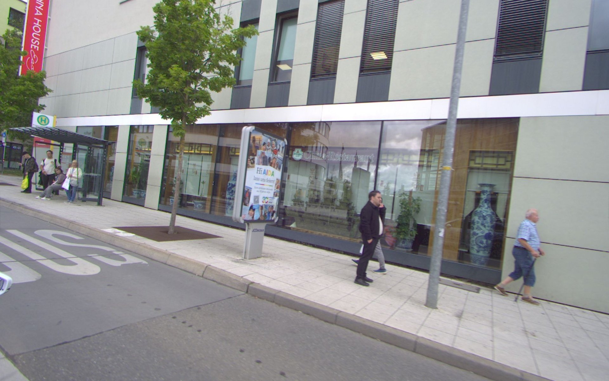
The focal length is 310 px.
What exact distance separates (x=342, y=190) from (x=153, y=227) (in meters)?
5.49

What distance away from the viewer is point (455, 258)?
23.8 feet

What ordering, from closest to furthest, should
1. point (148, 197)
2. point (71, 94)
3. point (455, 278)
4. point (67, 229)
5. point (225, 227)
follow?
point (455, 278) < point (67, 229) < point (225, 227) < point (148, 197) < point (71, 94)

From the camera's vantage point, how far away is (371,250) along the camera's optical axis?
5598 mm

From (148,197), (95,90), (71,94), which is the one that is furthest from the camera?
(71,94)

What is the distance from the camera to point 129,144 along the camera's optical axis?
46.8 ft

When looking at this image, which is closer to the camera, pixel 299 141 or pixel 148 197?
pixel 299 141

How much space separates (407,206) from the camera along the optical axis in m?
7.83

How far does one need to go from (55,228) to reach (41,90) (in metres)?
12.9

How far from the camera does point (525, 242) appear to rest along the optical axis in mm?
5798

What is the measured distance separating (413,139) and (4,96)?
2044 centimetres

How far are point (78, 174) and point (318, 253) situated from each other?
9.45 m

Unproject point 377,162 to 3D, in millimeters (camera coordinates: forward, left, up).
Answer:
(8259, -1893, 940)

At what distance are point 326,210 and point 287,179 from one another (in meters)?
1.90

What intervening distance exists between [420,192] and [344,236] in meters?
2.31

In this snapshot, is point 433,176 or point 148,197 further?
point 148,197

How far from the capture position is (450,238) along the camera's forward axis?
7.34 metres

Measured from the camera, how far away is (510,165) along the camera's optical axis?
275 inches

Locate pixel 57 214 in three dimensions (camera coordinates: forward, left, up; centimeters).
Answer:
(901, 715, -42)

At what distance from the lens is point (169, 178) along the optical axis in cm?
1305

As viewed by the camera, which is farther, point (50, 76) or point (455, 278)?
point (50, 76)

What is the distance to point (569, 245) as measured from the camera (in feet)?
20.0

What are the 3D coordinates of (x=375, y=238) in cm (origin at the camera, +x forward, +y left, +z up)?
(560, -124, -68)
